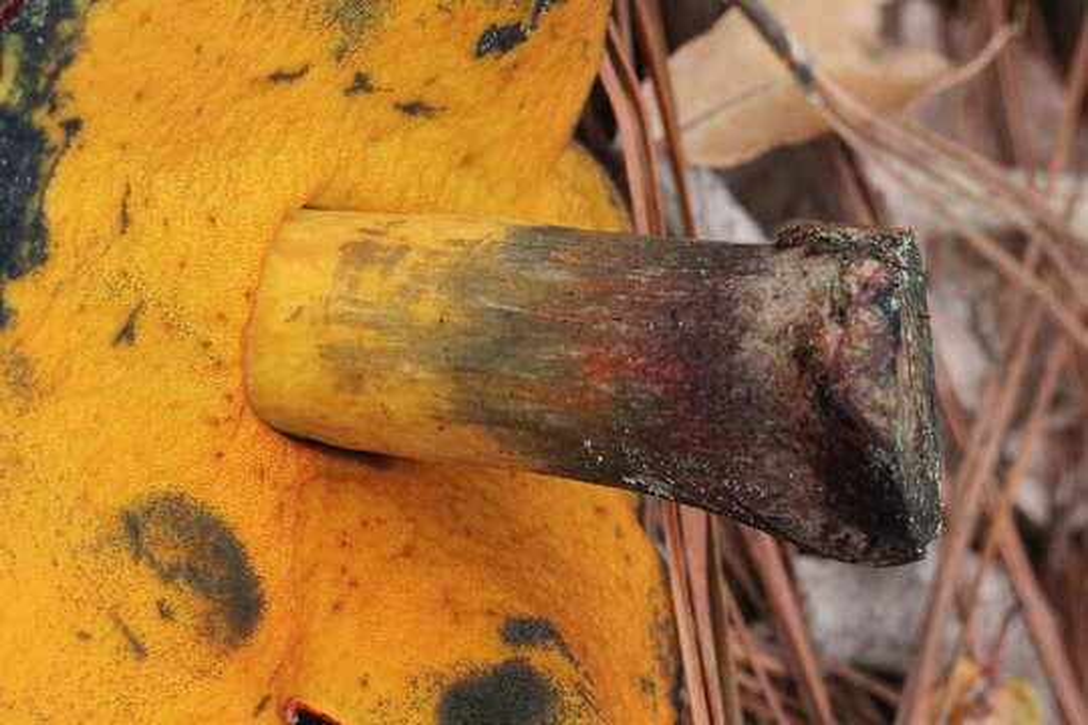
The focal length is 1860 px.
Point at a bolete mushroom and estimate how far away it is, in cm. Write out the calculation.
Pixel: (617, 363)
Edge pixels: (254, 309), (931, 411)
Size in pixels = √((931 − 254)² + (411 − 309)²) = 685 px
Real size ≈ 6.5 cm
Distance = focal length × real size / size in pixels = 1860 × 6.5 / 685 = 17.6 cm
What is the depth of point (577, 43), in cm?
21.3
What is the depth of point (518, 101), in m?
0.21
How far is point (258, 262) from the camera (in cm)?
18.8
